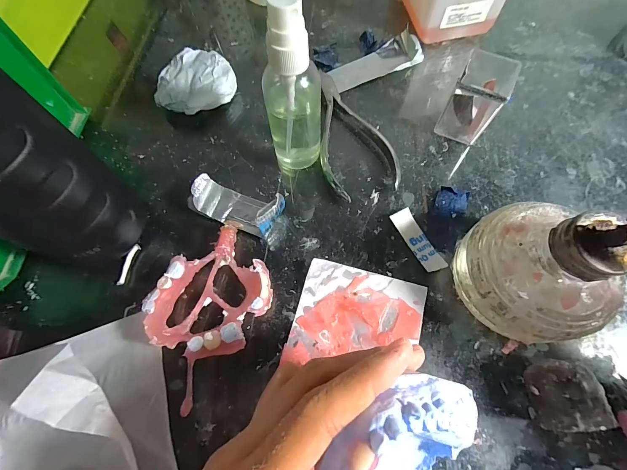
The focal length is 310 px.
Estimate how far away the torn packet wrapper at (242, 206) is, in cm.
21.1
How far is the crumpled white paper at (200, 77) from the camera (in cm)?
25.5
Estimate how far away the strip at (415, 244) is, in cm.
20.8
